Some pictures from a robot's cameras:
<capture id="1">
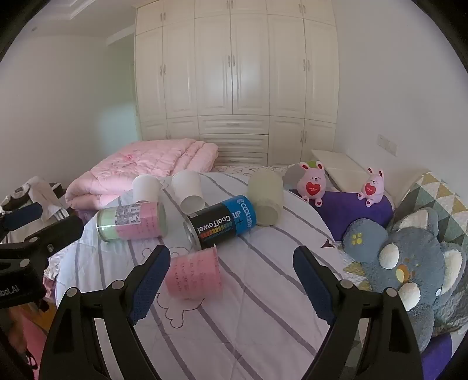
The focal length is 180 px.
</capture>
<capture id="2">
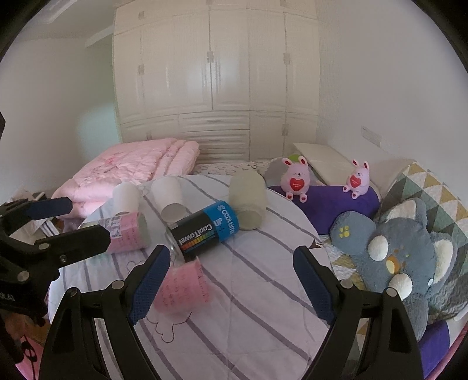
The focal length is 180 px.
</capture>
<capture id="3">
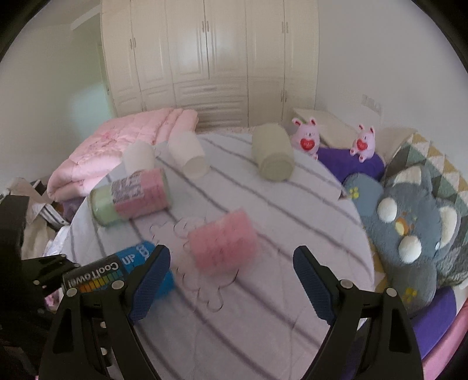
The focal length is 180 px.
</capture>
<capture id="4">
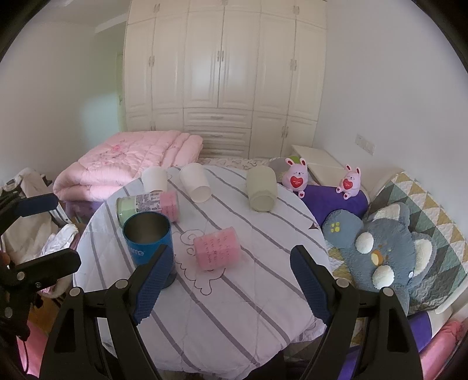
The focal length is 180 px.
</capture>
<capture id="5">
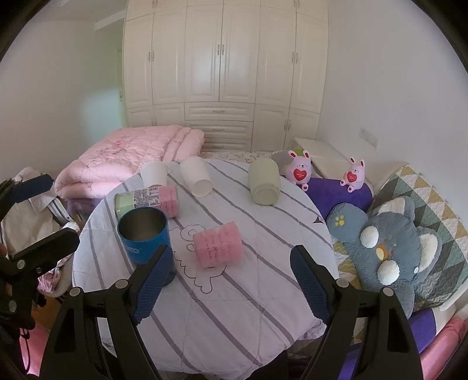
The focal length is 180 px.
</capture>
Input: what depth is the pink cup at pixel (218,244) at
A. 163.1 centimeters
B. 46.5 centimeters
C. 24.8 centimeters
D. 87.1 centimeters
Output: C
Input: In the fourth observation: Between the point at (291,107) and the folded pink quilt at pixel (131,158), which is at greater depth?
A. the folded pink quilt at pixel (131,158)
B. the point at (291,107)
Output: B
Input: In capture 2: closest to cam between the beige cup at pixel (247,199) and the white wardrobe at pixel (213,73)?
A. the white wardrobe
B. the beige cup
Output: B
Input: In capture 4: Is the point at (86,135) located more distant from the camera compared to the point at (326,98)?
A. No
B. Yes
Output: B
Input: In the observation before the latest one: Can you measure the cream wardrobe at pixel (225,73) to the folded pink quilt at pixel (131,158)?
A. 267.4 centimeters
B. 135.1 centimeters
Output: B
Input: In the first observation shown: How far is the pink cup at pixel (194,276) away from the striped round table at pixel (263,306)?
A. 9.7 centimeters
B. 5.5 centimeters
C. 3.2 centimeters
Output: A
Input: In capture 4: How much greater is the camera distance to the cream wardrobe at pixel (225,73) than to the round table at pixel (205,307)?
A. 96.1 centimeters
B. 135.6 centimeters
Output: B
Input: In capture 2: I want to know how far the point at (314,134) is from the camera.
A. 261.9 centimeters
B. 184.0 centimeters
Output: B
